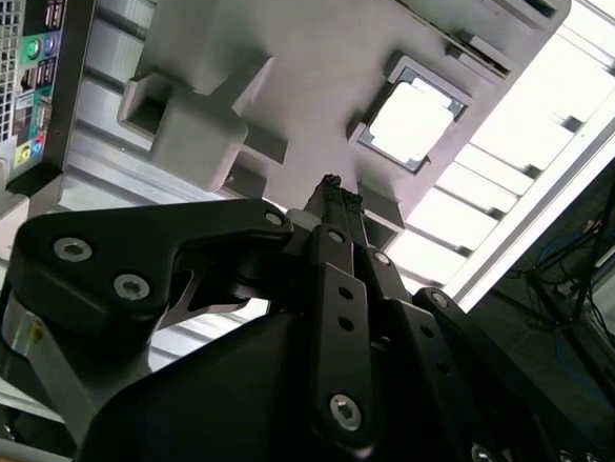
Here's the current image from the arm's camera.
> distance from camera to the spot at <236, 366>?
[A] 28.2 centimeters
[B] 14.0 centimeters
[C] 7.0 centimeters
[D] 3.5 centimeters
C
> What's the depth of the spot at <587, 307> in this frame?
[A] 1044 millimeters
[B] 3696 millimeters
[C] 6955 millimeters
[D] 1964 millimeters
A
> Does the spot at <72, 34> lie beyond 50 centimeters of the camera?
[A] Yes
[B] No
B
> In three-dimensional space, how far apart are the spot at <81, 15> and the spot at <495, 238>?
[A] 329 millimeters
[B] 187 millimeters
A
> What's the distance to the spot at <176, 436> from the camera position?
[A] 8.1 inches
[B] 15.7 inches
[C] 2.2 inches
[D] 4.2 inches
C
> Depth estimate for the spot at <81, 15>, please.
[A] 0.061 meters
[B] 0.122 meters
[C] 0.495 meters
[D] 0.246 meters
D
